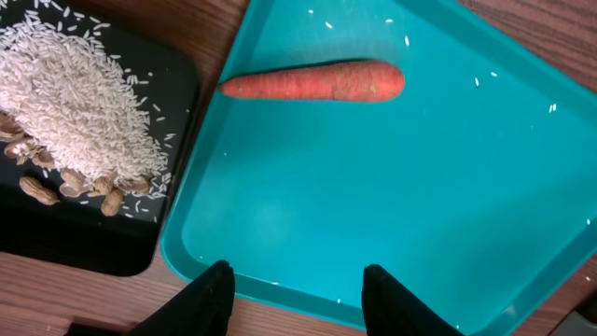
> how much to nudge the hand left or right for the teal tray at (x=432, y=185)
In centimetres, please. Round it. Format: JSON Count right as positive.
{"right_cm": 12}
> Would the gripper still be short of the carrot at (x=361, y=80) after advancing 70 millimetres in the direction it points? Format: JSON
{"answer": true}
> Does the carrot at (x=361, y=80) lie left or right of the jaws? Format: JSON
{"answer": "right"}
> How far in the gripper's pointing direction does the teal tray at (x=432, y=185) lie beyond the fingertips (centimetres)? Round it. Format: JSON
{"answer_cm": 17}
